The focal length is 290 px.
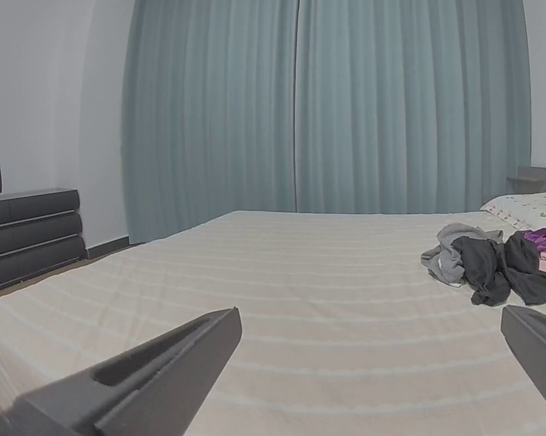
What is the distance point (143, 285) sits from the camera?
0.791m

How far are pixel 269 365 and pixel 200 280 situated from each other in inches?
16.23

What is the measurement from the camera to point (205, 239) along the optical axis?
124.2 centimetres

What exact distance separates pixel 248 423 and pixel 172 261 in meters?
0.700

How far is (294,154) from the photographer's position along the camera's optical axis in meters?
1.972

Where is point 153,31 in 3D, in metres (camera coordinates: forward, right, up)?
(2.244, -1.172, 1.558)

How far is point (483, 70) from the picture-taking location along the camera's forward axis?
137.8 cm

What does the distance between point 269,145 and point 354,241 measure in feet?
3.855

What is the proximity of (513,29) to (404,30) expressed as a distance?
32.60 inches

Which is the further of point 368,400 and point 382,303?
point 382,303

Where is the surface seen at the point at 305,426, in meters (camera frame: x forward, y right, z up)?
(0.331, 0.023, -0.267)

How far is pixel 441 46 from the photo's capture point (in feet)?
4.752

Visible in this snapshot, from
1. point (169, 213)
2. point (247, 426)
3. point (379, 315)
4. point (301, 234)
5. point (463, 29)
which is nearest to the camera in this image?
point (247, 426)

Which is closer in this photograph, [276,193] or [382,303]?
[382,303]

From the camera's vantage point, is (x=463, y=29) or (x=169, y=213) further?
(x=169, y=213)

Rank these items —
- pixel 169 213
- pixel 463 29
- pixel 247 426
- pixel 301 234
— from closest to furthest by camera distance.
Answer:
1. pixel 247 426
2. pixel 301 234
3. pixel 463 29
4. pixel 169 213

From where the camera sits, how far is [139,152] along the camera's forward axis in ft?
8.153

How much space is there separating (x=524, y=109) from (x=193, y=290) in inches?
84.67

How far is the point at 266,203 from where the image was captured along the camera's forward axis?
2.125 m

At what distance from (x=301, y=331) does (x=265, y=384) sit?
0.481ft

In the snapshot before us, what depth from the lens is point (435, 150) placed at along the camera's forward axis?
1.616 meters

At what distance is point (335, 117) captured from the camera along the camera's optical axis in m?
1.818

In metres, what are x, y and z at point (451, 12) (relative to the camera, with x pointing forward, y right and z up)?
(1.359, 1.134, 1.421)
